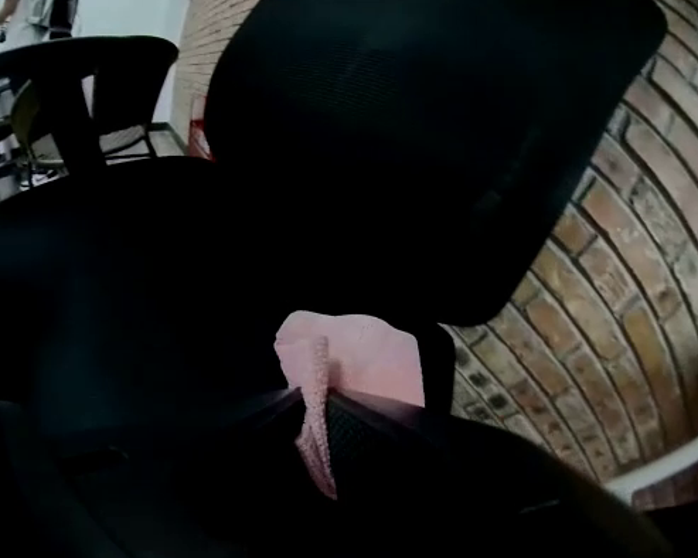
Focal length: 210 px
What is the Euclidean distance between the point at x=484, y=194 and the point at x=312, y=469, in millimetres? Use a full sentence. In the real scene, the point at x=484, y=194 and the point at x=312, y=469 are separated by 230 mm, point to point.
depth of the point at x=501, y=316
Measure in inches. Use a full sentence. The camera is separated from the point at x=501, y=316 by 13 in.
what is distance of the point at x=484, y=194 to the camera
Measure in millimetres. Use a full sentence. The camera is separated from the point at x=484, y=194 by 163 mm.
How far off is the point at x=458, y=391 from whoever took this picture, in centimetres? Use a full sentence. In this image, the depth of the point at x=458, y=391 is roughly 43 cm.
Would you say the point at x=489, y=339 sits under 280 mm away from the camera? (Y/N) N
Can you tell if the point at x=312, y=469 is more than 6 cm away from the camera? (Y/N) Y
